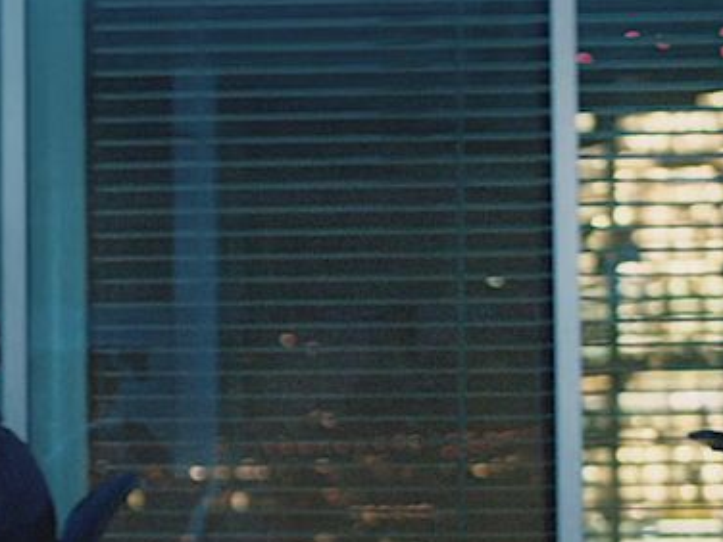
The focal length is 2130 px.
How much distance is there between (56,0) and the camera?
202 inches

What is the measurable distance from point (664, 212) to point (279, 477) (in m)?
1.10

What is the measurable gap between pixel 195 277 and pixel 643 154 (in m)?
1.10

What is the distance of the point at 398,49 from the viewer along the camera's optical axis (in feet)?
17.0

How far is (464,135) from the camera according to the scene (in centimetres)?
519

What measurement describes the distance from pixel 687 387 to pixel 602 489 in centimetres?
31

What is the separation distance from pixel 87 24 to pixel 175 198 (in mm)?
473

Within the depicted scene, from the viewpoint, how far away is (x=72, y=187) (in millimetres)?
5078

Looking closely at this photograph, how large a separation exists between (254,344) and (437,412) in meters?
0.46

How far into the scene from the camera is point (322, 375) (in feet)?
16.7

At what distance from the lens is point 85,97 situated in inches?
201

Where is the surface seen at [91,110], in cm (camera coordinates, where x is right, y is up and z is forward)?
(-65, 39, 512)

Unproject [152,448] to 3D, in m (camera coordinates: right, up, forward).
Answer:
(-0.50, -0.42, 5.03)

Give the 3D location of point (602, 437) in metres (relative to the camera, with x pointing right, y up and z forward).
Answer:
(0.56, -0.40, 5.13)

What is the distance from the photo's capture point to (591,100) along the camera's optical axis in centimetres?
521

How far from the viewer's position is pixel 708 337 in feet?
17.0

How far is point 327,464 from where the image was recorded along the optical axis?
5.07 meters

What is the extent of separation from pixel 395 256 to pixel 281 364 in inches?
14.8
